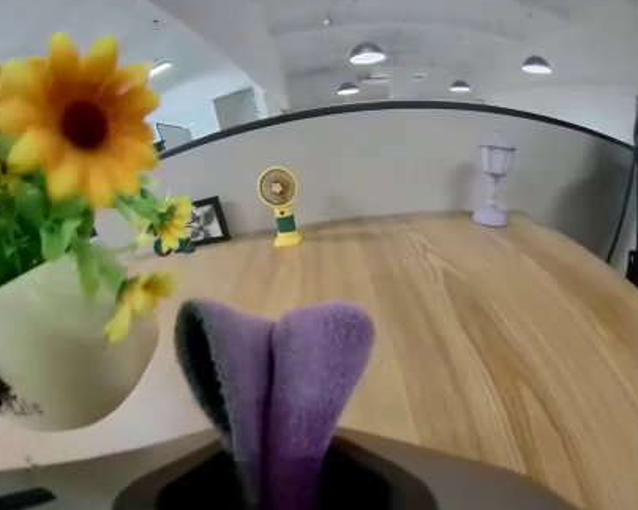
Question: Compared with the folded purple cloth at (288, 395), is the surface at (400, 256) closer to the camera? (yes/no)
Answer: no

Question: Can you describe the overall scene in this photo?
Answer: A wide-angle view shows a light wooden tabletop backed by a pale partition, with a few small decorative items standing on it. A pot of artificial-looking yellow flowers sits on the left, and a purple cloth is held up in the foreground. Dome-shaped lamps hang from the ceiling of the room beyond.

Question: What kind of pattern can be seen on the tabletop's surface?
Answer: Wavy wood grain

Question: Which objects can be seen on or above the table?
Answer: There is a pot of yellow flowers, a purple cloth, a small yellow and green fan, a framed picture and a white lantern-style lamp.

